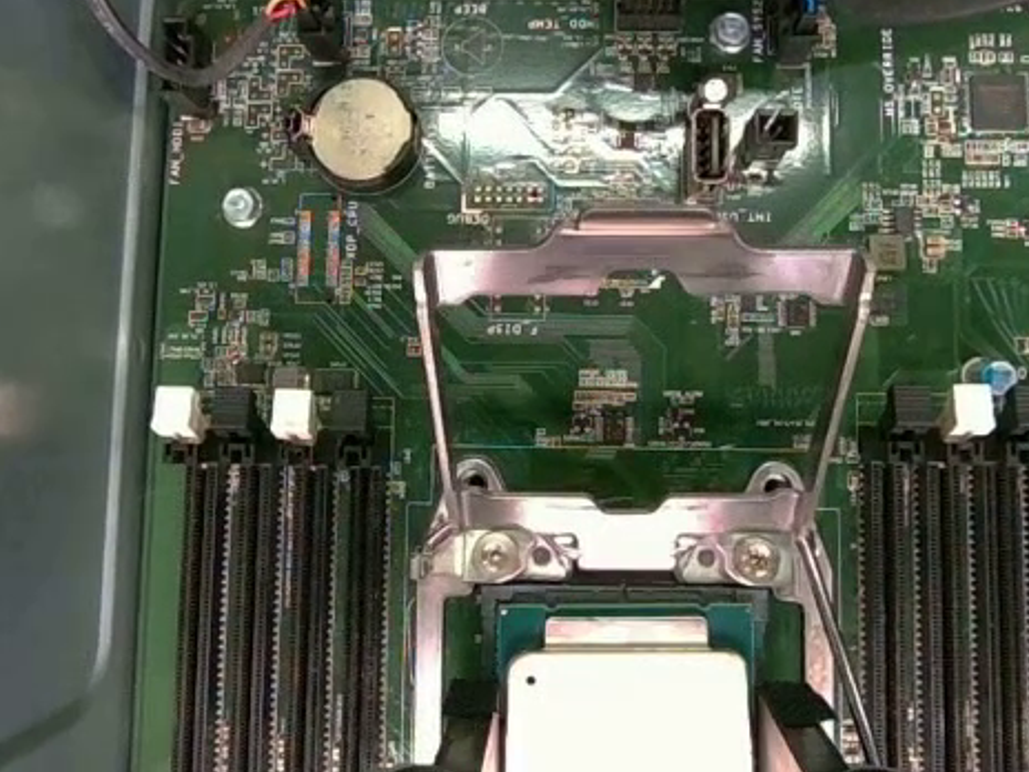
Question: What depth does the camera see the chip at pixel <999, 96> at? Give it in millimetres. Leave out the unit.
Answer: 168

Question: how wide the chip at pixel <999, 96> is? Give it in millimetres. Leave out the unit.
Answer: 11

